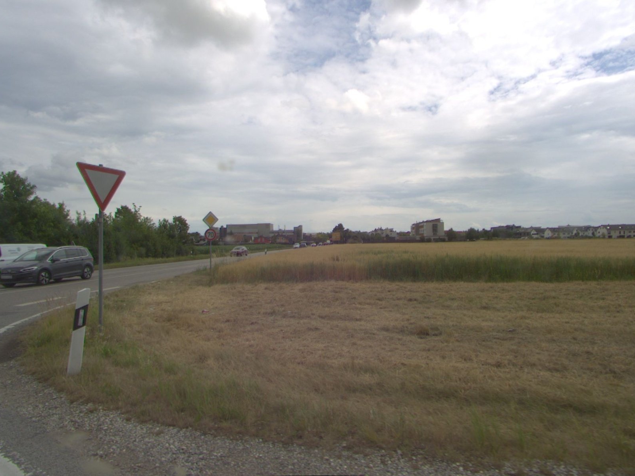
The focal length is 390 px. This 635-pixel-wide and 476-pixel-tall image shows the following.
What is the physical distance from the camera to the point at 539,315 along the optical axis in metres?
8.95

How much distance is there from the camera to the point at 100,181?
6.56 metres

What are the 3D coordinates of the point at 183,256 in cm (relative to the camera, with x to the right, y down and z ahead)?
(-1774, 235, 5194)

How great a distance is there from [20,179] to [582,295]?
40.5 meters

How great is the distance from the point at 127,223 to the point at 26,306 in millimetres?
44799

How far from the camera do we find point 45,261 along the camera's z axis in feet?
56.8

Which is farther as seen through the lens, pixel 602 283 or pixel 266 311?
pixel 602 283

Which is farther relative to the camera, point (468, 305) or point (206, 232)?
point (206, 232)

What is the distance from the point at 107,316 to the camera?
695 cm

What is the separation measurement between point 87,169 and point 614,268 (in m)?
18.3

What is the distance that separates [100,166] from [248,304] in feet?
14.6

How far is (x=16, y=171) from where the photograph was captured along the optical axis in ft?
110

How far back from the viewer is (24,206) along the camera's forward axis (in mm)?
33660

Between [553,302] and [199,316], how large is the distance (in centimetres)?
883

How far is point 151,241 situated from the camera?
52.9m

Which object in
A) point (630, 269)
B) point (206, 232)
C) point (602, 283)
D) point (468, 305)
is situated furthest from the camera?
point (206, 232)

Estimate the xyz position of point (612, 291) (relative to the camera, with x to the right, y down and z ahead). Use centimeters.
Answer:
(903, 159, 1183)

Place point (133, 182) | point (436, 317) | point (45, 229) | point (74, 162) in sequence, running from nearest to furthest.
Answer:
point (74, 162)
point (133, 182)
point (436, 317)
point (45, 229)

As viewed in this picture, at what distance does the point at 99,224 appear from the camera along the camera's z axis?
1716 inches

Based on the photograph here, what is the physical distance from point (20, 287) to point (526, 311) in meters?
17.8

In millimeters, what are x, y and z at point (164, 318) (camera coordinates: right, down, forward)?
(-3185, 1614, 8124)

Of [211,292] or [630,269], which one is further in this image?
[630,269]

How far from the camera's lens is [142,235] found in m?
51.8
